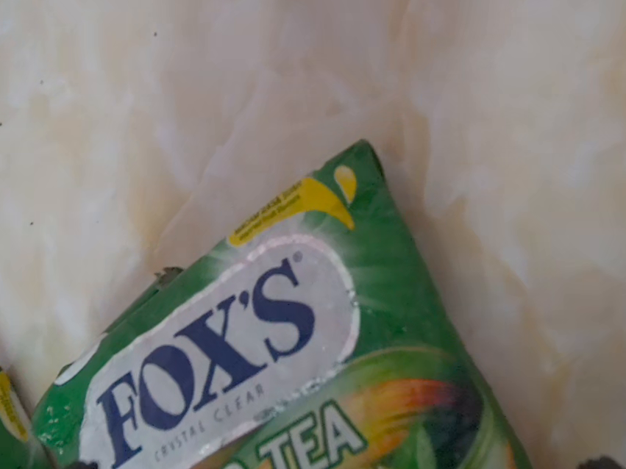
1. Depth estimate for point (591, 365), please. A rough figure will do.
Roughly 106 mm
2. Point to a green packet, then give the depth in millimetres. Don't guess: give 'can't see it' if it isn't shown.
(245, 345), 124 mm
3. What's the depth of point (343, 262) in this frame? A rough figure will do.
Roughly 114 mm
